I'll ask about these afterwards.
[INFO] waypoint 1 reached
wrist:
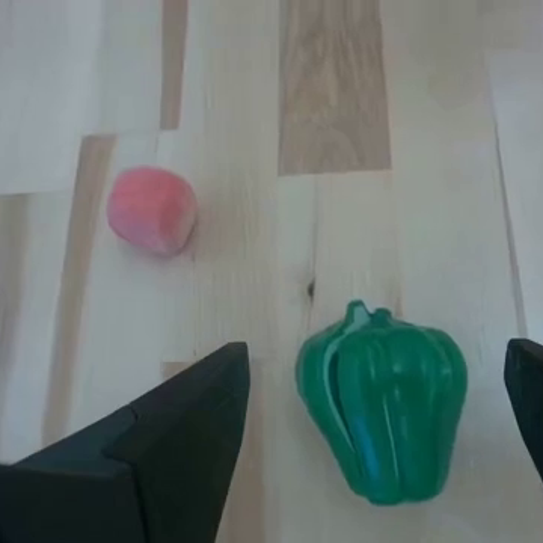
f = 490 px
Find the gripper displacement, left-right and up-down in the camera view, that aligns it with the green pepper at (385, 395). right 4 millimeters, down 22 millimeters
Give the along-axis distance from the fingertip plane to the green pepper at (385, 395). ~18 millimeters
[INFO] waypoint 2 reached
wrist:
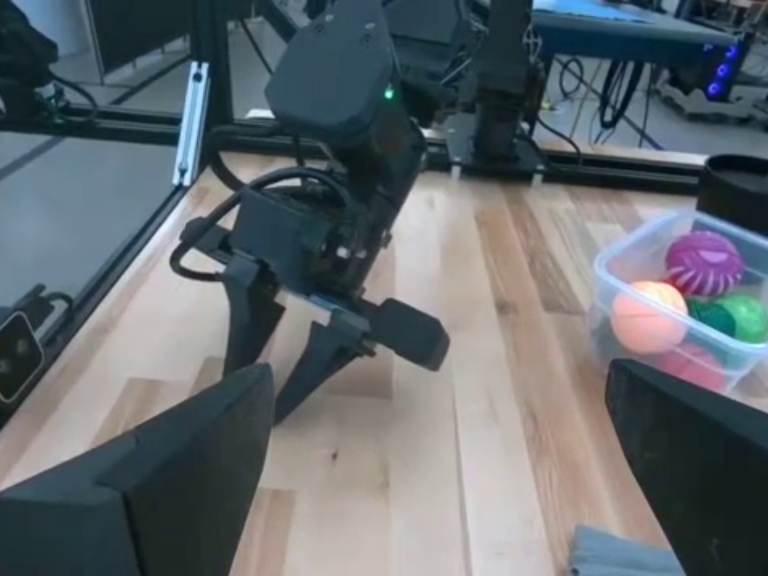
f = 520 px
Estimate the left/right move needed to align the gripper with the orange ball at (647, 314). right 154 millimeters
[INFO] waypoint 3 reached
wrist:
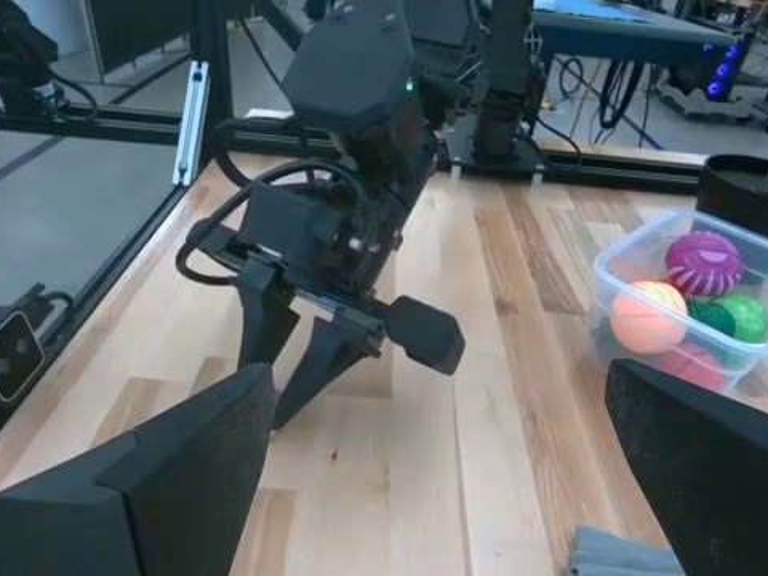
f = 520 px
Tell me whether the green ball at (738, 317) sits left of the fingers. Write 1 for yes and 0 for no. 0
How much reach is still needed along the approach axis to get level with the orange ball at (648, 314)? ~212 millimeters
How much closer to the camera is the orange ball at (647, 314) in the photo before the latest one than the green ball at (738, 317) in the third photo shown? 58 millimeters
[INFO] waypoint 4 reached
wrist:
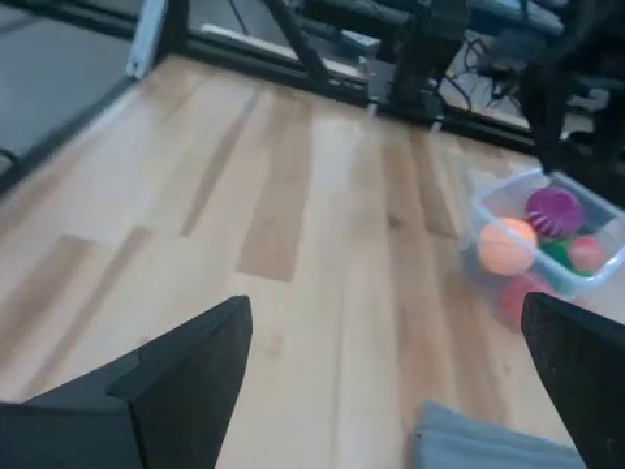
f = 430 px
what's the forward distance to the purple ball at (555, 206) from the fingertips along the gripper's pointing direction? ~310 millimeters
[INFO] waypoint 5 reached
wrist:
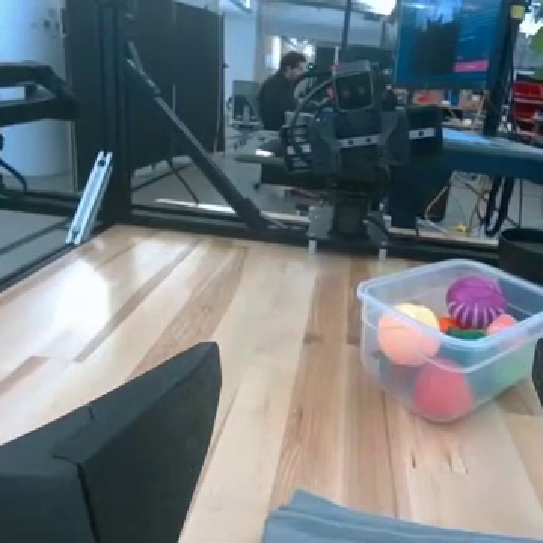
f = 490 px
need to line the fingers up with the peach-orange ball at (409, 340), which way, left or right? right
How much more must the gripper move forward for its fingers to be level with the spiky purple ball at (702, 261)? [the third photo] ~296 millimeters
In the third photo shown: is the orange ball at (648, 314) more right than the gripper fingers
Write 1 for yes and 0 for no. 1
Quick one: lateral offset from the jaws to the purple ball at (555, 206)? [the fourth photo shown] right 196 millimeters
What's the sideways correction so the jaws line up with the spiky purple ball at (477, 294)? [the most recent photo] right 124 millimeters
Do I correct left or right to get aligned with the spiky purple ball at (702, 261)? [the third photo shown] right
